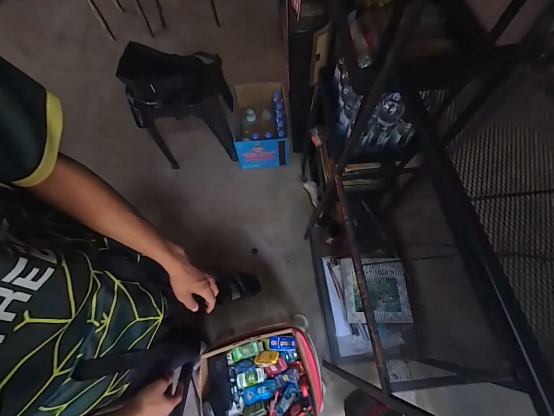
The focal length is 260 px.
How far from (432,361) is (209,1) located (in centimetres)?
273.1

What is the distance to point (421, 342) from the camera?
93.7 cm

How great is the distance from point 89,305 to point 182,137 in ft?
4.83

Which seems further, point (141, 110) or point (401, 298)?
point (141, 110)

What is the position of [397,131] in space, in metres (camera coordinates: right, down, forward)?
(0.376, -0.238, 0.814)

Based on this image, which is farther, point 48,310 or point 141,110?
point 141,110

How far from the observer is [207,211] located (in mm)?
1604

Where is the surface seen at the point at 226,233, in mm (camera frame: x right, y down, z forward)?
(-292, 145, 1514)

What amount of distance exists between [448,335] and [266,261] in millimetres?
815

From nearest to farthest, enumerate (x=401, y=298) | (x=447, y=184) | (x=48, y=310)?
(x=48, y=310), (x=447, y=184), (x=401, y=298)

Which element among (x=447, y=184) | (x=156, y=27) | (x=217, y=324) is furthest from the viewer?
(x=156, y=27)

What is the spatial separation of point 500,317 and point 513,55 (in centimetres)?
57.1

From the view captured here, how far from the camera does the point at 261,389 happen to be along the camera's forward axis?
27.36 inches

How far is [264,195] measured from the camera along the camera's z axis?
156.9 cm

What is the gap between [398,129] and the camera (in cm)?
80.7

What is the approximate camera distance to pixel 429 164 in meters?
0.83

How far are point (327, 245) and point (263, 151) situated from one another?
1.982 ft

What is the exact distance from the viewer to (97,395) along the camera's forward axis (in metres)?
0.40

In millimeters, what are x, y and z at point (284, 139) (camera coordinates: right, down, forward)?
(38, -357, 1370)

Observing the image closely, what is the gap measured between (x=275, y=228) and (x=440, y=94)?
0.99 meters

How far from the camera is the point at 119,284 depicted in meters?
0.41

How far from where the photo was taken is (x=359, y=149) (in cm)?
89.1

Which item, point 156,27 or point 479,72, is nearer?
point 479,72
